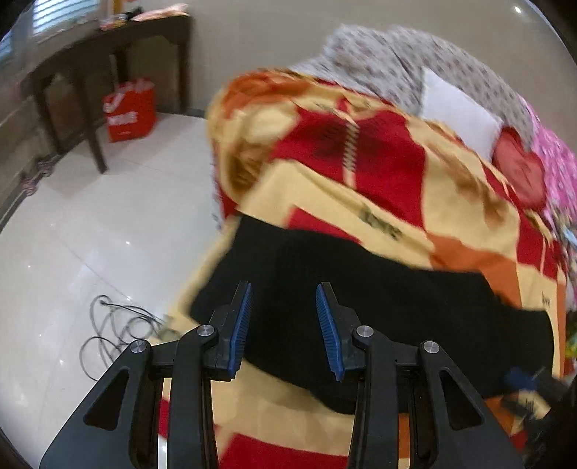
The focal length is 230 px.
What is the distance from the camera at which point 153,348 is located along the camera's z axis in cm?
6.8

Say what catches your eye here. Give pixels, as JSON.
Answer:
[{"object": "dark counter", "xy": [113, 42]}]

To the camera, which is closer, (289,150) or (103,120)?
(289,150)

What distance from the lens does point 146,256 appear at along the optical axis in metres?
0.723

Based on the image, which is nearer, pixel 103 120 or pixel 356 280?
pixel 356 280

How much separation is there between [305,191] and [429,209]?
0.197 meters

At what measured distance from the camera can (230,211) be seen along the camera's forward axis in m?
0.516

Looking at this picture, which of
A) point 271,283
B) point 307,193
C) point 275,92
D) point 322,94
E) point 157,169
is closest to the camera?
point 271,283

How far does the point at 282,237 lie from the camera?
196 mm

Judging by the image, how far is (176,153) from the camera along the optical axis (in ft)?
3.619

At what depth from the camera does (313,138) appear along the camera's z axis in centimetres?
32.8

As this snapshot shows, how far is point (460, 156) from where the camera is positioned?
37.2 centimetres

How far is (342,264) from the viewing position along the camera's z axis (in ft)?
0.608

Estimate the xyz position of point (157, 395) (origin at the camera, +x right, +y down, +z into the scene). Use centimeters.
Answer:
(-4.6, 5.7, 5.5)

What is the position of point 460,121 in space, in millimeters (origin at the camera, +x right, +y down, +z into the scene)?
(631, -410, 574)

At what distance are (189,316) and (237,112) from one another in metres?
0.375

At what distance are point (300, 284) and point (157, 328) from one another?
2.087 feet

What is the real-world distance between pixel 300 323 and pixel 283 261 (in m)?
0.052
